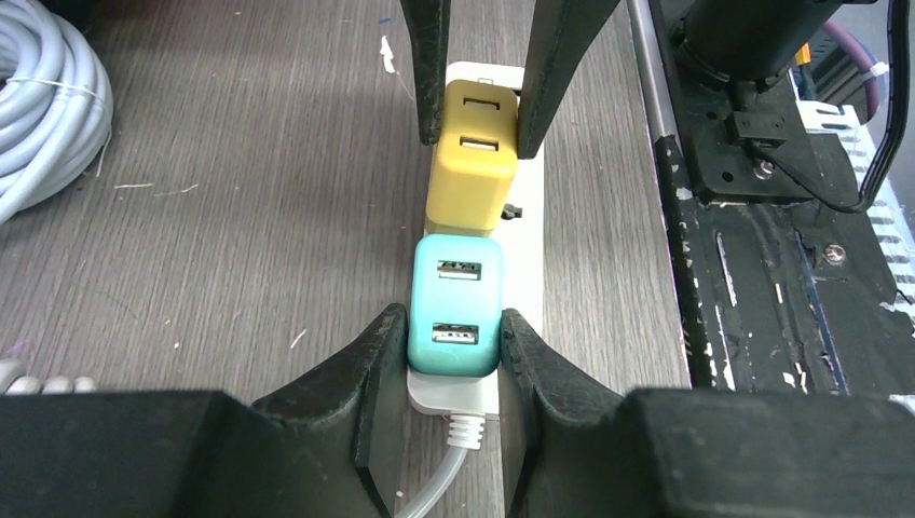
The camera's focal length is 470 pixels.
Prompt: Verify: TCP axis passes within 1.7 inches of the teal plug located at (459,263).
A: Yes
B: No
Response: A

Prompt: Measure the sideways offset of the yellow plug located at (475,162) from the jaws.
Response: Right: 0.3 inches

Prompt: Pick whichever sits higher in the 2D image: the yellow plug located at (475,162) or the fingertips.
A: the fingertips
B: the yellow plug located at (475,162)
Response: B

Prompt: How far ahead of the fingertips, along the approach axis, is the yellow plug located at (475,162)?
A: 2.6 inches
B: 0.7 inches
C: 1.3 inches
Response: C

